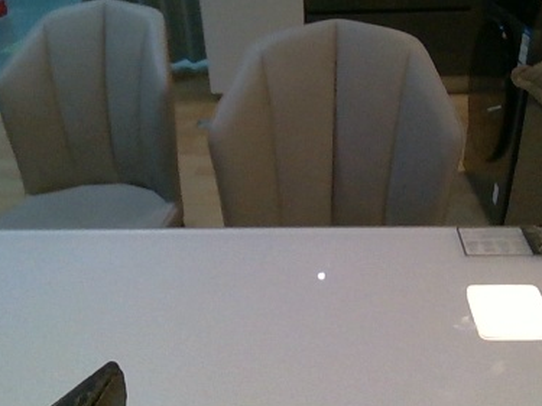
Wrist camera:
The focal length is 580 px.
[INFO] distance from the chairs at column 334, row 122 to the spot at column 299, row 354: 52.7 cm
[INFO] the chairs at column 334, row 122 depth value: 103.2 cm
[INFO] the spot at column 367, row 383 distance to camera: 56.4 cm
